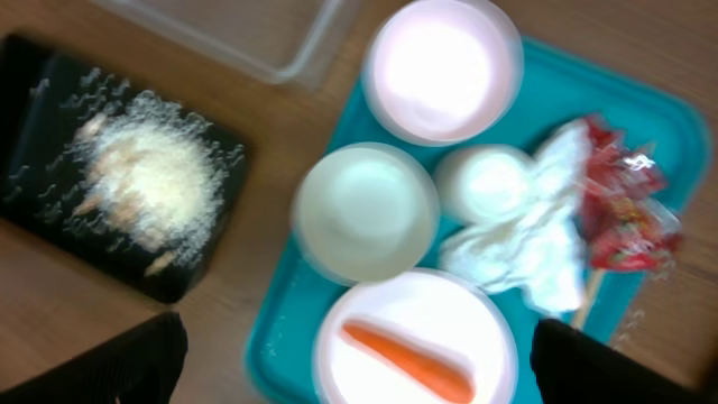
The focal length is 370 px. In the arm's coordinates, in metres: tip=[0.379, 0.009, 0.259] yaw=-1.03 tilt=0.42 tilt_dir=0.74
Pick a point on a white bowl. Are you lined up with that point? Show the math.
White bowl: at (367, 200)
Where the gripper would land: (383, 225)
Gap right in the picture ~ -0.015 m
Gap up in the picture ~ 0.024 m
Picture right, in the arm's axes = (cos(yaw), sin(yaw)) = (cos(-1.03), sin(-1.03)) = (0.515, -0.857)
Picture up, in the arm's axes = (-sin(yaw), cos(yaw)) = (0.857, 0.515)
Move = gap right * picture right + gap up * picture up = -0.015 * (0.515, -0.857) + 0.024 * (0.857, 0.515) = (0.013, 0.025) m
New position = tip + move = (0.379, 0.009) + (0.013, 0.025) = (0.392, 0.034) m
Distance to move = sqrt(0.013**2 + 0.025**2) = 0.028 m
Lined up (within 0.02 m)? 0.028 >= 0.02, so no
